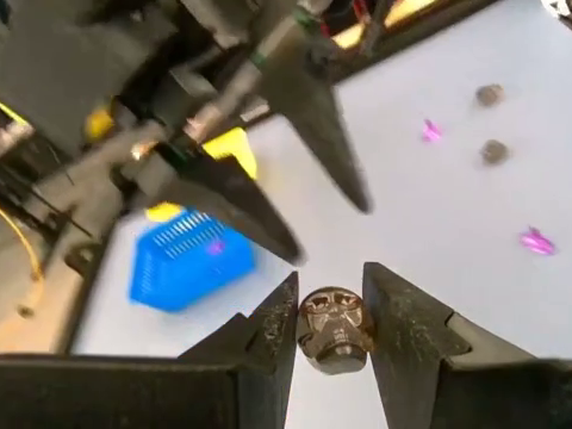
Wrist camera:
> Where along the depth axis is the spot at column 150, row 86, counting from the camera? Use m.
That's 0.161 m.
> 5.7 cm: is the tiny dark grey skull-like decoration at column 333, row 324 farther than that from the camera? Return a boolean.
True
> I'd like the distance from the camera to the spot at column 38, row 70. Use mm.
Its depth is about 116 mm.
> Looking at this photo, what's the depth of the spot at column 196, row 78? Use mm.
The spot at column 196, row 78 sits about 160 mm away.
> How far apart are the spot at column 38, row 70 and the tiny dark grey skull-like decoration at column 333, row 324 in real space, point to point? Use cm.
It's about 11.3 cm.
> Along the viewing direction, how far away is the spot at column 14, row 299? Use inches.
Around 101.2 in.
